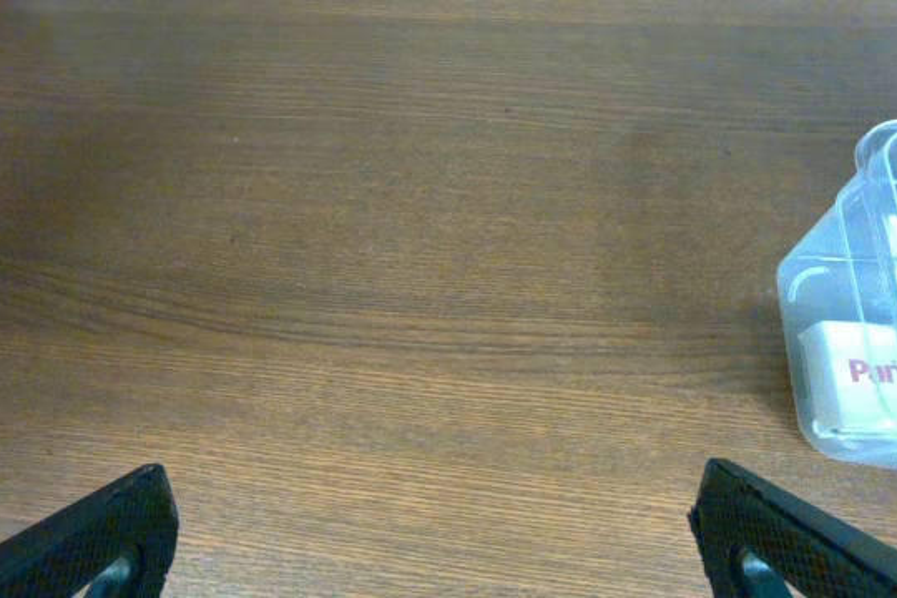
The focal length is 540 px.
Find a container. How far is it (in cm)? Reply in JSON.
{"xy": [876, 271], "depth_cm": 22.0}
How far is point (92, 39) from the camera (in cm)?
42.7
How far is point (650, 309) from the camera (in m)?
0.300
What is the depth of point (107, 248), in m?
0.340
